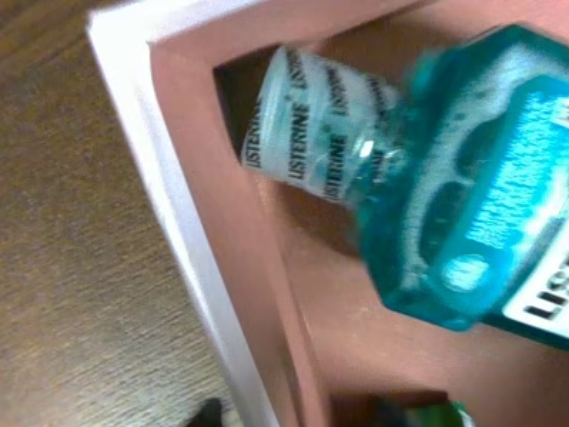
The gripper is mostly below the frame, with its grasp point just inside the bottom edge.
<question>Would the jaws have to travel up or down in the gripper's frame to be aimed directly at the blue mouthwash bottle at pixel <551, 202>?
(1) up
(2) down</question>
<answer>1</answer>
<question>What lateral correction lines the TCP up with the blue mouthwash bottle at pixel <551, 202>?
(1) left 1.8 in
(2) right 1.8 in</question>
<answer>2</answer>
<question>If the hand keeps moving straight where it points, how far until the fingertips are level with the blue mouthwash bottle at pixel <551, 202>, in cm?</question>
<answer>0.9 cm</answer>
